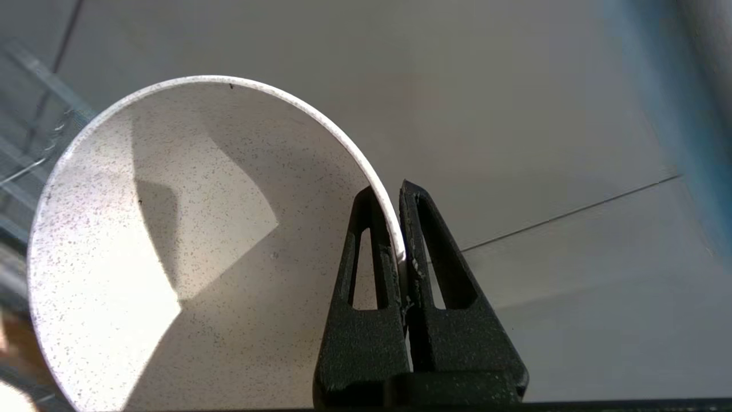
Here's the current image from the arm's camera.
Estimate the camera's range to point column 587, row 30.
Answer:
7.7 inches from the camera.
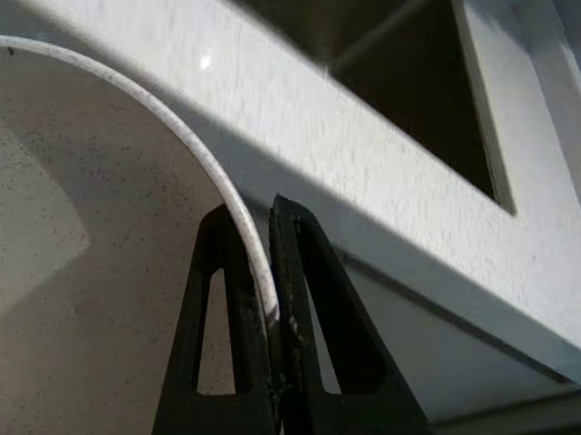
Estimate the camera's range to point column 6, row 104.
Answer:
5.6 inches from the camera.
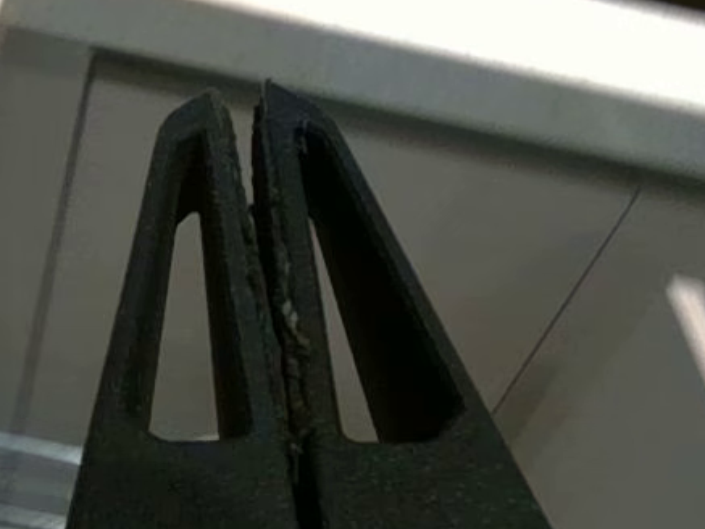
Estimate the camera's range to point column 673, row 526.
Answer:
21.5 inches from the camera.
